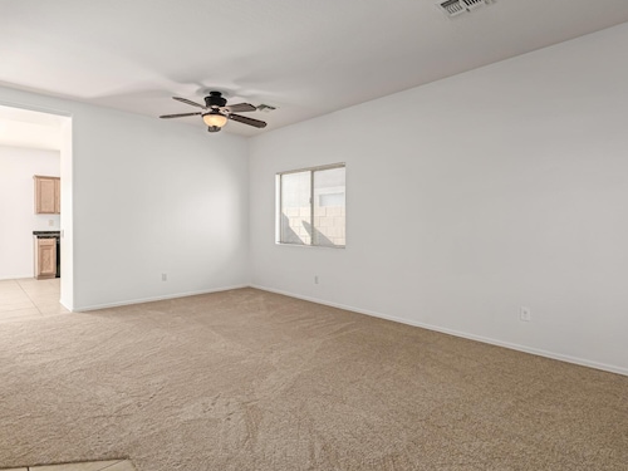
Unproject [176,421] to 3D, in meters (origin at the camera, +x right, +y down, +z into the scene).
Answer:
(-0.85, 1.14, 2.25)

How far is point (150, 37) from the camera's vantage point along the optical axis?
3093mm

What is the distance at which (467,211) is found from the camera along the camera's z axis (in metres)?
3.98

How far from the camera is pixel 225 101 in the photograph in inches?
171

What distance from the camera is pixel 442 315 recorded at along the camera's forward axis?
4212mm

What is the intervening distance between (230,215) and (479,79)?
440 centimetres

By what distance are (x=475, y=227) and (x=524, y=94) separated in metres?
1.36

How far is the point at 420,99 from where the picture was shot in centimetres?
435

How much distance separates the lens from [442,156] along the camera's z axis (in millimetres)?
4179

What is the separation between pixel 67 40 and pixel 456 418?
4271 millimetres

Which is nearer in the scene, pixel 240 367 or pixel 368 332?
pixel 240 367

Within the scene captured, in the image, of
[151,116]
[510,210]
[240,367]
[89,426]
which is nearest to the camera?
[89,426]

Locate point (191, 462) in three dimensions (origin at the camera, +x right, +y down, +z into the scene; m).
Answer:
(-0.63, 1.16, 1.87)

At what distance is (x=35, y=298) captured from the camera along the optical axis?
18.8 feet

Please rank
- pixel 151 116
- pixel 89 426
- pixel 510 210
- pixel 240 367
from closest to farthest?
pixel 89 426 → pixel 240 367 → pixel 510 210 → pixel 151 116

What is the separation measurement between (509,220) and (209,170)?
4.62 meters

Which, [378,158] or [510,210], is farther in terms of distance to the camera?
[378,158]

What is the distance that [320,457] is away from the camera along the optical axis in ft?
6.35

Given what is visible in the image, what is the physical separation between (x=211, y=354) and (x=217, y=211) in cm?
344

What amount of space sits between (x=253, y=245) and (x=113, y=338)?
3.28 metres

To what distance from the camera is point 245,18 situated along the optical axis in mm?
2837

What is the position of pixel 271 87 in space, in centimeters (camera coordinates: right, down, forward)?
(-50, -176, 430)

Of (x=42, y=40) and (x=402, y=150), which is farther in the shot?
(x=402, y=150)
